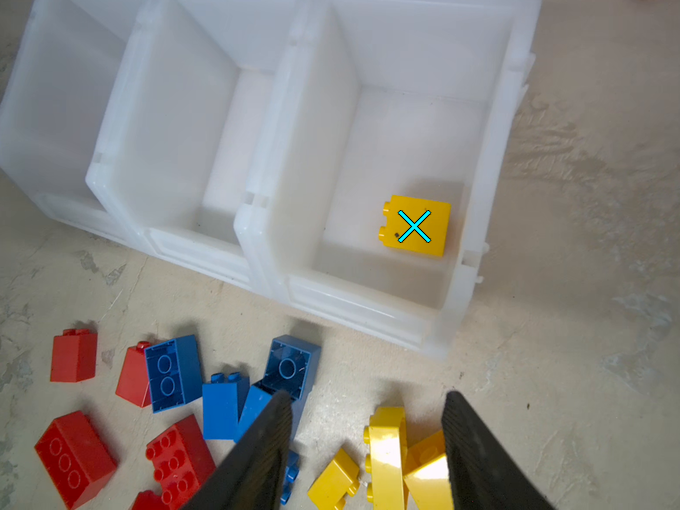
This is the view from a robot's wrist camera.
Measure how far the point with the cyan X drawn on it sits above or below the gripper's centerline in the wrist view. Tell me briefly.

Move 0.5 inches up.

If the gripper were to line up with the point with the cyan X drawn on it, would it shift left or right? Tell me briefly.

The point with the cyan X drawn on it? right.

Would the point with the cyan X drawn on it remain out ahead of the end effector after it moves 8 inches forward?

No

